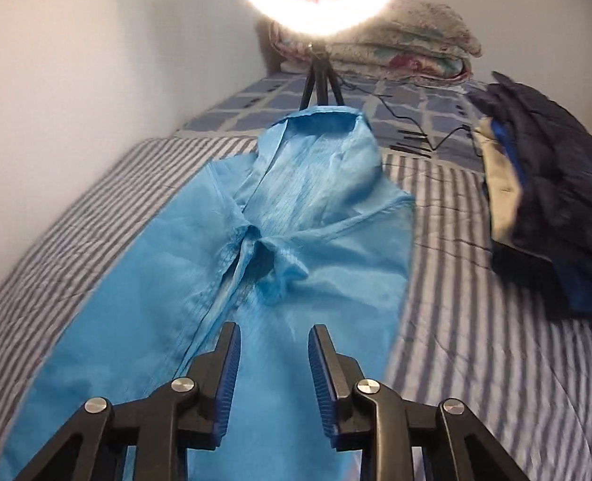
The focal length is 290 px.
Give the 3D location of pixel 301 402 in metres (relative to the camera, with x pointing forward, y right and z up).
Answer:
(0.198, 0.006, -0.122)

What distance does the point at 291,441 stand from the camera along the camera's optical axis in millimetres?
170

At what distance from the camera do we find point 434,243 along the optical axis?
331 millimetres

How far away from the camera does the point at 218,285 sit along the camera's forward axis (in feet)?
0.911

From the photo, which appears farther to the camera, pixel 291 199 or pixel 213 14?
pixel 213 14

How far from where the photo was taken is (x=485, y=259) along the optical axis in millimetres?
306

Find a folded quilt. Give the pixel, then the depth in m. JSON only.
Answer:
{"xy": [405, 45], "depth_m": 0.837}

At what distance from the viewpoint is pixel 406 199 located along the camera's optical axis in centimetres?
37.4

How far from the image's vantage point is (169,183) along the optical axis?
0.464 m

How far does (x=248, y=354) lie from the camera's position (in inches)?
9.11

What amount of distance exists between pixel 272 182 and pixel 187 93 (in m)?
0.587

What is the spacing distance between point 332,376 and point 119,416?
0.064 meters

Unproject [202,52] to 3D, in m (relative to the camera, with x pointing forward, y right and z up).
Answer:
(0.748, -0.276, 0.598)

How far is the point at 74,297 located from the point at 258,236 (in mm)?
252

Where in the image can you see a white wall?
(32,92)

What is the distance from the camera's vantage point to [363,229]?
13.02 inches

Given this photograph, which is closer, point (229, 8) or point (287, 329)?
point (287, 329)

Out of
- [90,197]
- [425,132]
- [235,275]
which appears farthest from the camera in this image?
[425,132]

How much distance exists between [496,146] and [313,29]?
1.222 ft
